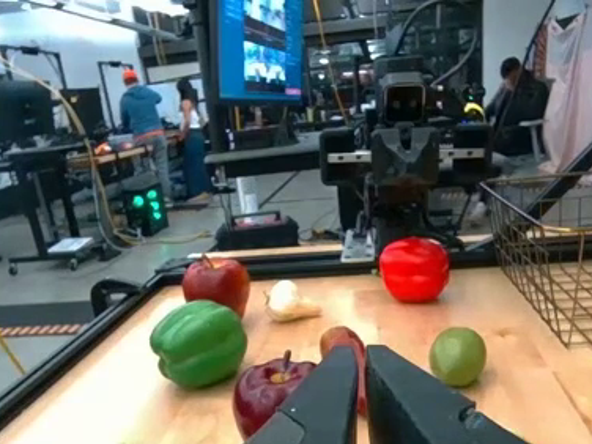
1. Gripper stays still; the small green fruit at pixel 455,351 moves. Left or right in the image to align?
Left
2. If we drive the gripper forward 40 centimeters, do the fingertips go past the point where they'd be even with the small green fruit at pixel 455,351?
Yes
